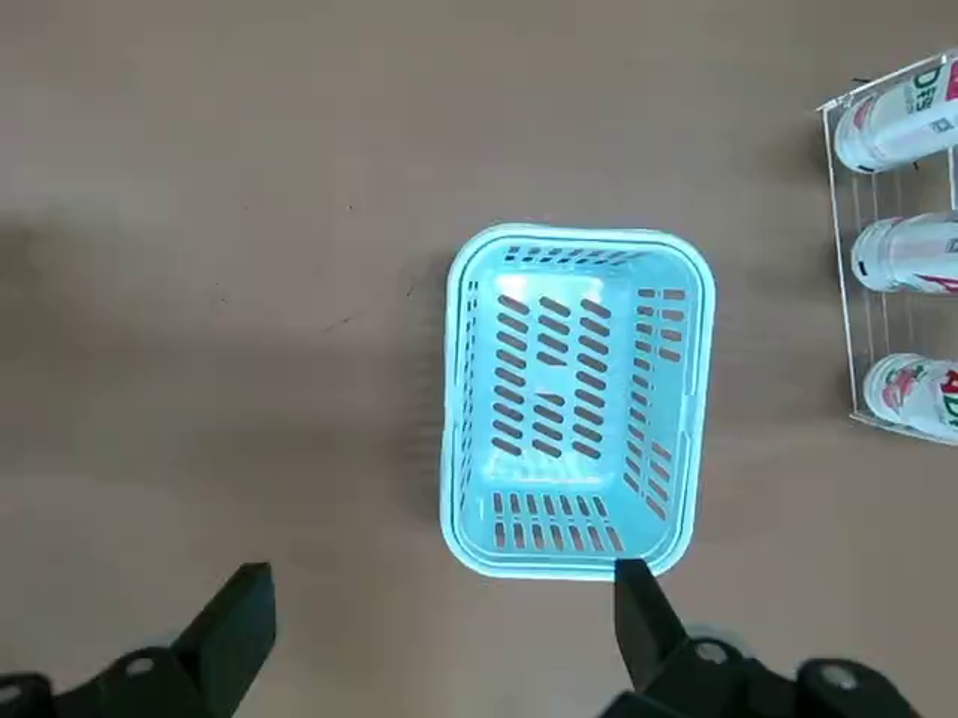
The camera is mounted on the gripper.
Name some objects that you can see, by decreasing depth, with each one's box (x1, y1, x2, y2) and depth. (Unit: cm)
light blue plastic basket: [440, 224, 714, 580], 58.8 cm
white wire rack: [819, 48, 958, 444], 58.8 cm
white bottle: [864, 353, 958, 440], 48.5 cm
white bottle: [852, 212, 958, 293], 45.0 cm
white bottle: [835, 60, 958, 172], 42.4 cm

